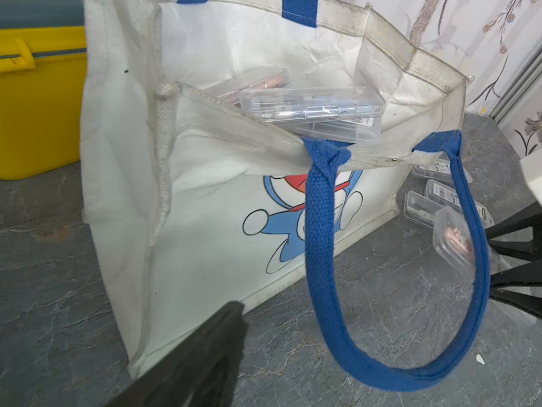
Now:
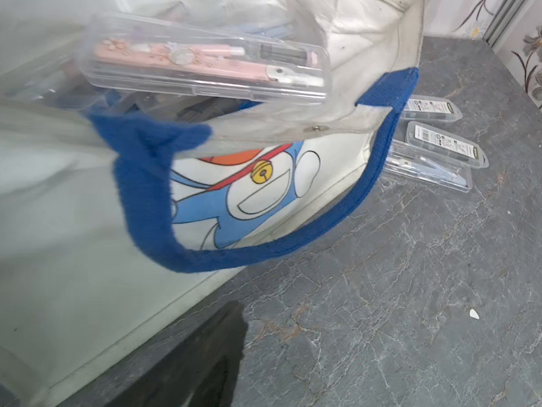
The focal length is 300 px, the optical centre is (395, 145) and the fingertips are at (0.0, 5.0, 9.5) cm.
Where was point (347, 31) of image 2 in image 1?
[401, 102]
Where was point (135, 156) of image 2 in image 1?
[322, 166]
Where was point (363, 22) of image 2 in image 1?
[414, 97]
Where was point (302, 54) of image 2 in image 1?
[379, 113]
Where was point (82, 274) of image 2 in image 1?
[205, 256]
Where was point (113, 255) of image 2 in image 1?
[225, 247]
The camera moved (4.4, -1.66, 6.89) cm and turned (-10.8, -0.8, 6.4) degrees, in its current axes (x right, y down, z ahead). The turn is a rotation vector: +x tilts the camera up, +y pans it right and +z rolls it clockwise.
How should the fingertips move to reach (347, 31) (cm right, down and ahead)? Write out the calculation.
Match in image 1: (401, 102)
Lens distortion: small
Corrected for the turn = (401, 102) rotated by (10.8, 0.8, -6.4) degrees = (397, 41)
Disparity in x = 397 - 347 = 50 px
Pixels from centre = 397 - 395 = 2 px
Depth = (focal length · move right - pixels from centre · move ahead) / disparity = (300 · 4.4 - 2 · 6.89) / 50 = (1320 - 13.78) / 50 = 1306.22 / 50 = 26.1 cm
Right of the camera ≈ -4.2 cm
Down from the camera ≈ -9.4 cm
Offset = (right, down, depth) - fingertips = (-4.2, -9.4, 26.1) - (0.0, 5.0, 9.5) = (-4.2, -14.4, 16.6) cm
Between the fingers? no
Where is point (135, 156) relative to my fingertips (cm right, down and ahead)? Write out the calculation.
Match in image 1: (322, 166)
Lens distortion: small
Corrected for the turn = (322, 166) rotated by (10.8, 0.8, -6.4) degrees = (326, 117)
Disparity in x = 326 - 135 = 191 px
Pixels from centre = 326 - 395 = -69 px
Depth = (focal length · move right - pixels from centre · move ahead) / disparity = (300 · 4.4 - (-69) · 6.89) / 191 = (1320 - (-475.41)) / 191 = 1795.41 / 191 = 9.4 cm
Right of the camera = (x - centre x) · depth / focal length = (135 - 395) · 9.4 / 300 = -8.1 cm
Down from the camera = (y - centre y) · depth / focal length = (156 - 145) · 9.4 / 300 = 0.3 cm
Offset = (right, down, depth) - fingertips = (-8.1, 0.3, 9.4) - (0.0, 5.0, 9.5) = (-8.1, -4.7, -0.1) cm
Between the fingers? no
